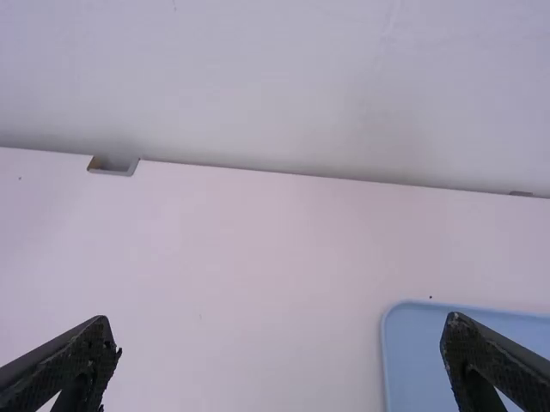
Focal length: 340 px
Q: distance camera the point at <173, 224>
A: 0.406 meters from the camera.
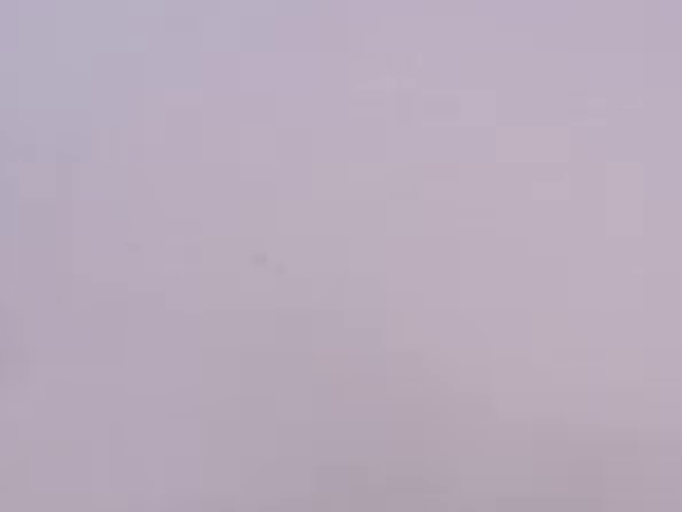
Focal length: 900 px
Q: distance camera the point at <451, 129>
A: 0.266 meters from the camera.
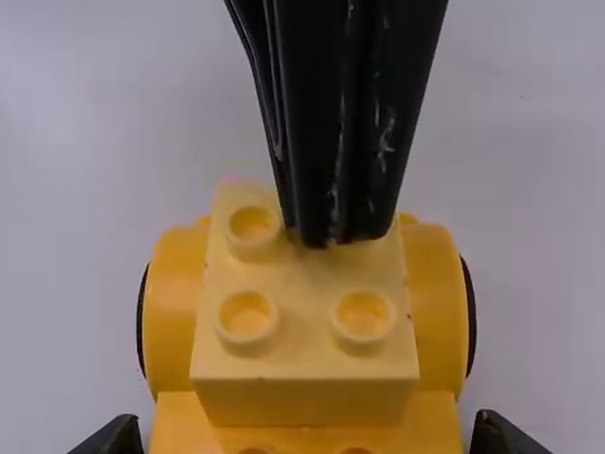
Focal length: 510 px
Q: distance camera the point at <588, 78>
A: 0.169 meters from the camera.
